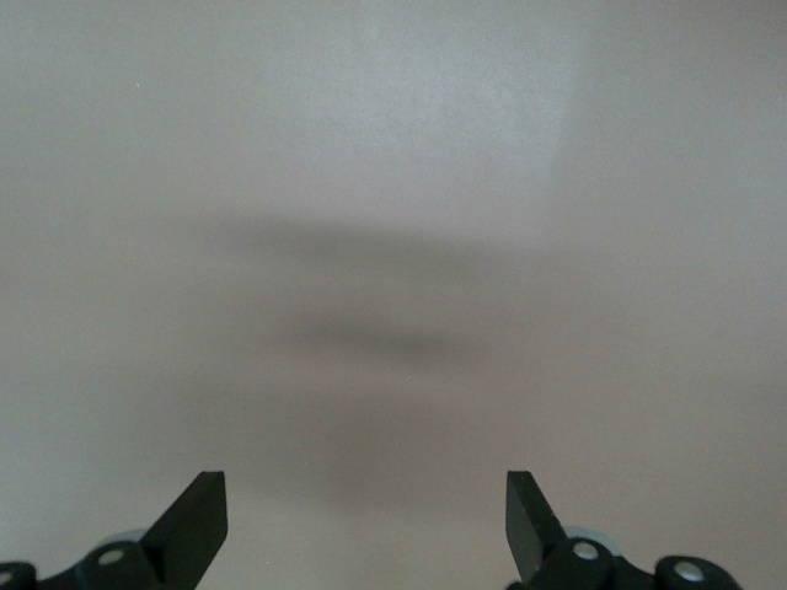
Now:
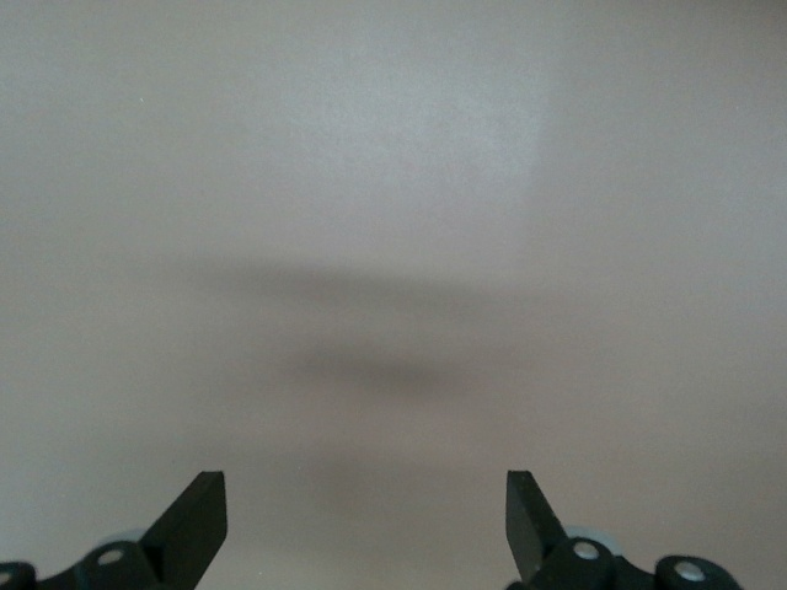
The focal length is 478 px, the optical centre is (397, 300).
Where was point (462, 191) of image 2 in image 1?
[478, 185]
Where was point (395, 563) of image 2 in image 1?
[400, 555]
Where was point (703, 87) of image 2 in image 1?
[744, 75]
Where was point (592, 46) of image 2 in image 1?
[623, 29]
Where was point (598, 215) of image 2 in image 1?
[620, 213]
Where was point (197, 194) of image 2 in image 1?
[198, 186]
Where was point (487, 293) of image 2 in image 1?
[500, 292]
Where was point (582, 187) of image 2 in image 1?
[605, 183]
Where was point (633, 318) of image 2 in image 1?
[652, 320]
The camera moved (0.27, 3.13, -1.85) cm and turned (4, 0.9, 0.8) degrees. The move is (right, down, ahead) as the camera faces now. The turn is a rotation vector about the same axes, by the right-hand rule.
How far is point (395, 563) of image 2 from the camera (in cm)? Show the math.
In image 1: (400, 555)
Lens distortion: small
With the camera's turn undone = (400, 555) rotated by (-4, -0.9, -0.8) degrees = (396, 600)
Shift in y = 600 - 563 = 37 px
Pixels from centre = 600 - 300 = 300 px
Depth = (focal length × move down - pixels from centre × move ahead) / shift = (478 × 3.13 - 300 × (-1.85)) / 37 = (1496.14 - (-555)) / 37 = 2051.14 / 37 = 55.4 cm
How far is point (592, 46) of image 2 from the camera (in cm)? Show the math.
In image 1: (623, 29)
Lens distortion: small
With the camera's turn undone = (623, 29) rotated by (-4, -0.9, -0.8) degrees = (603, 70)
Shift in y = 70 - 46 = 24 px
Pixels from centre = 70 - 300 = -230 px
Depth = (focal length × move down - pixels from centre × move ahead) / shift = (478 × 3.13 - (-230) × (-1.85)) / 24 = (1496.14 - 425.5) / 24 = 1070.64 / 24 = 44.6 cm
